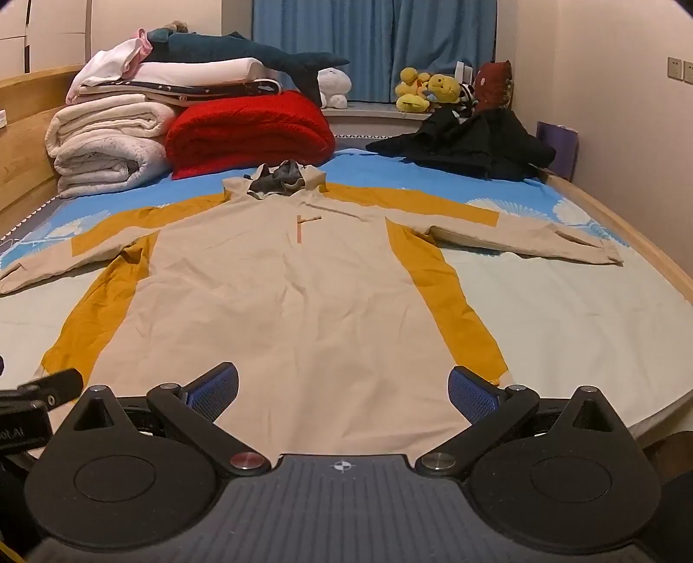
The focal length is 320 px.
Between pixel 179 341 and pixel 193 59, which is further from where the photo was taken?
pixel 193 59

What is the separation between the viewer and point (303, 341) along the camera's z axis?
35.8cm

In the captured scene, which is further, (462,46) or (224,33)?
(462,46)

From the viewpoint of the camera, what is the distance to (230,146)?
38.10 inches

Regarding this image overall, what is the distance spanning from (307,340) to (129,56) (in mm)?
1290

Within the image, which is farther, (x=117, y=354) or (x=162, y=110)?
(x=162, y=110)

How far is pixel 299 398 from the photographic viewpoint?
0.299 m

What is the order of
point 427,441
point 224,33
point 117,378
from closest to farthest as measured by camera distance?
point 427,441
point 117,378
point 224,33

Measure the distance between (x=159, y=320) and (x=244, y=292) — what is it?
0.423 ft

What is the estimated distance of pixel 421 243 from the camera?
0.563m

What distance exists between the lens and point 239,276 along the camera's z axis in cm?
48.0

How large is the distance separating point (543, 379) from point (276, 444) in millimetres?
307

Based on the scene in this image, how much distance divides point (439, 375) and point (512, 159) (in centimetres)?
100.3

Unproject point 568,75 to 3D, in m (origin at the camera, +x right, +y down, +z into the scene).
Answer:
(1.134, -1.093, 1.074)

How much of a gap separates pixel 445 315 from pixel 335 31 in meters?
2.147

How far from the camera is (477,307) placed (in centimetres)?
43.9

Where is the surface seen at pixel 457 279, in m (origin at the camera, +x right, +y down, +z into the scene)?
(0.165, -0.017, 0.456)

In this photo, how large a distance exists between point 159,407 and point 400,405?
25.7 centimetres

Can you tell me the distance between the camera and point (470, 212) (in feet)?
2.284

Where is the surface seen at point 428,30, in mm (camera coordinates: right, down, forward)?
(574, -1783, 1637)

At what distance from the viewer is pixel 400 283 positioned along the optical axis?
463 millimetres

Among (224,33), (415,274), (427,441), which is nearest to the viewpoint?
(427,441)

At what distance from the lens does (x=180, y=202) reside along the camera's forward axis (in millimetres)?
742
